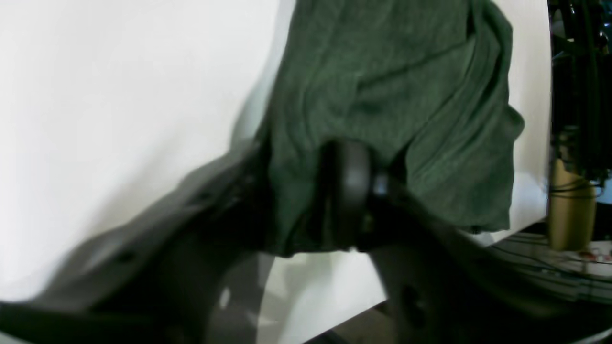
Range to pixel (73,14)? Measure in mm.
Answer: 76 mm
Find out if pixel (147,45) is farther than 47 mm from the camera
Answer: Yep
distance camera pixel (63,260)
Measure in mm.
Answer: 78 mm
